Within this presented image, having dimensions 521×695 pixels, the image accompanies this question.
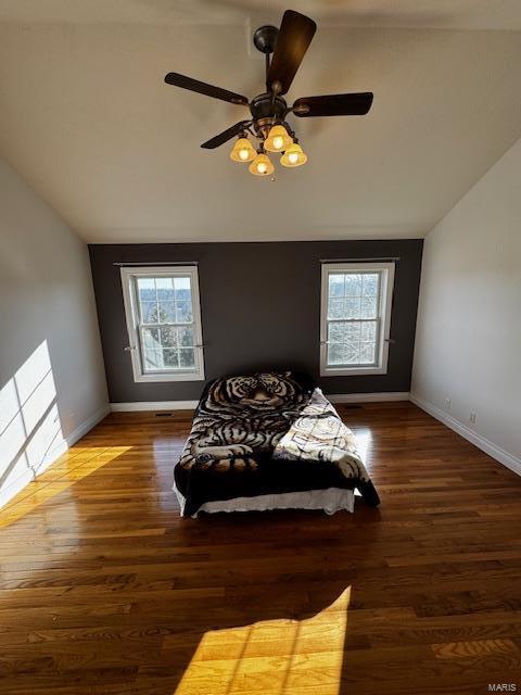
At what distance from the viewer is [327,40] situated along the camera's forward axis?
182 centimetres

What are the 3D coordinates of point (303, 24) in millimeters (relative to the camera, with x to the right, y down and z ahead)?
(176, -1328, 1201)

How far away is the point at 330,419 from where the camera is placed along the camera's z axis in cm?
282

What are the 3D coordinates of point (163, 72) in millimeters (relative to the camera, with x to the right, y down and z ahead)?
(-653, -1848, 1962)

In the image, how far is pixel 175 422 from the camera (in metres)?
3.74

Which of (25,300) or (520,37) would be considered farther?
(25,300)

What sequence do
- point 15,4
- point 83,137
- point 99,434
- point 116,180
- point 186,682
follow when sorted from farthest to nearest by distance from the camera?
1. point 99,434
2. point 116,180
3. point 83,137
4. point 15,4
5. point 186,682

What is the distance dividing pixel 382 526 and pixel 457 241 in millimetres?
3068

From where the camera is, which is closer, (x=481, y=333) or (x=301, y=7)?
(x=301, y=7)

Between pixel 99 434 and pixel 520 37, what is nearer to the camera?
pixel 520 37

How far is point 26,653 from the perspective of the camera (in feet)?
4.54

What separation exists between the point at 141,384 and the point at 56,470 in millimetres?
1445

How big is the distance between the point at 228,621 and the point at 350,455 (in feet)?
4.11

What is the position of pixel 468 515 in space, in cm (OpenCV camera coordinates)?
(151, 122, 212)

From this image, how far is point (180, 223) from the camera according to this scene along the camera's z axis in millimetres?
3385

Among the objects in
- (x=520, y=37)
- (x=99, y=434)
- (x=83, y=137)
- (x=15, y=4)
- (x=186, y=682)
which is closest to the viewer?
(x=186, y=682)

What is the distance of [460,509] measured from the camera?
2174 millimetres

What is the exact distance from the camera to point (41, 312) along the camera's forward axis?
2883mm

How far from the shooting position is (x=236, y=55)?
189cm

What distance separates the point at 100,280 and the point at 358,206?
10.8 feet

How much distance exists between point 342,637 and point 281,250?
11.8ft

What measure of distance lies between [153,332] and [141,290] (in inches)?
22.9

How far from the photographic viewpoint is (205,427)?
273 centimetres
